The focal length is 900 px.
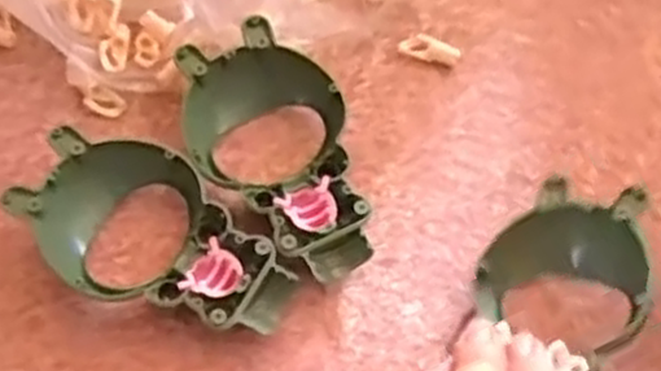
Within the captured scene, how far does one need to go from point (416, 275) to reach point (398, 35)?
0.107m

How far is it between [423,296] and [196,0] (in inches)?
5.50

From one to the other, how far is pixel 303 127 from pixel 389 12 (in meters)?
0.066

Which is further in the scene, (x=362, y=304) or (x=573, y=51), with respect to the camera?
(x=573, y=51)

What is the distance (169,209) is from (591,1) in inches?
7.83

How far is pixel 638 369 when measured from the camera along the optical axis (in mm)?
317

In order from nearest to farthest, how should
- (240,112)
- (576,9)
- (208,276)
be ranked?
(208,276)
(240,112)
(576,9)

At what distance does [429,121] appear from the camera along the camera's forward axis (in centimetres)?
36.2

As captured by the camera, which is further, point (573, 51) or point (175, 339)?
point (573, 51)

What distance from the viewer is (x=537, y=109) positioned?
1.205 ft

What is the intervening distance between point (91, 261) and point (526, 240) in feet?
0.522

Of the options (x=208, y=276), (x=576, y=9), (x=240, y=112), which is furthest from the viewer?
(x=576, y=9)

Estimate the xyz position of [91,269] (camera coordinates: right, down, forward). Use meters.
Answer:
(-0.089, 0.031, 0.333)

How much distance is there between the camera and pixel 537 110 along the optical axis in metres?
0.366

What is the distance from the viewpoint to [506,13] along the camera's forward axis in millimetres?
388

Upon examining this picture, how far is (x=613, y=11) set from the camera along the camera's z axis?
1.276 ft

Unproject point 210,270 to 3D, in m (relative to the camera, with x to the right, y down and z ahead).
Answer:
(-0.043, 0.030, 0.321)

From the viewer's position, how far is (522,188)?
1.146 ft

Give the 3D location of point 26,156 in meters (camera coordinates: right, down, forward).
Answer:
(-0.119, -0.011, 0.354)

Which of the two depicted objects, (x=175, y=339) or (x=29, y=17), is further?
(x=29, y=17)

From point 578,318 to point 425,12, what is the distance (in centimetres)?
14.4

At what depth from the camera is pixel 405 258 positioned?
33.6 cm

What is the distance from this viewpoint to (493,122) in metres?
0.362
